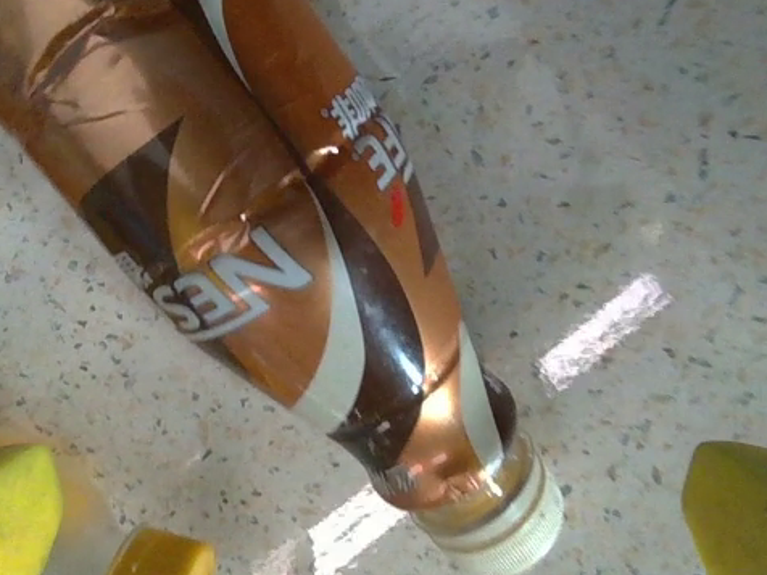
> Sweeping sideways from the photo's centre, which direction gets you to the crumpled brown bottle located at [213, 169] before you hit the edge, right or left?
left
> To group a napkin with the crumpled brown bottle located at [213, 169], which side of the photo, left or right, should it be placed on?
left
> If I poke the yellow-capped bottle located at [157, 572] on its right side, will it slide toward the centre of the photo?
no
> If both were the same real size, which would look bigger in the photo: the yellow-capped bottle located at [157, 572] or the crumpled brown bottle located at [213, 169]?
the crumpled brown bottle
